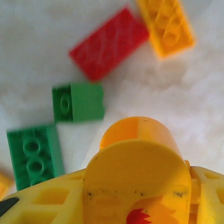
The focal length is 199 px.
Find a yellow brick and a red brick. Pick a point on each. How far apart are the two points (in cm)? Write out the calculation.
Yellow brick: pixel (164, 18), depth ≈ 16.6 cm
Red brick: pixel (109, 44), depth ≈ 16.1 cm
Difference across the image ≈ 5.1 cm
Depth difference = 16.6 − 16.1 = 0.5 cm
Total distance = √(difference across the image² + depth difference²) = √(5.1² + 0.5²) = 5.1 cm
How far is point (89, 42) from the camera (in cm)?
15.9
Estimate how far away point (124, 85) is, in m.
0.182
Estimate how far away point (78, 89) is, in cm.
15.0
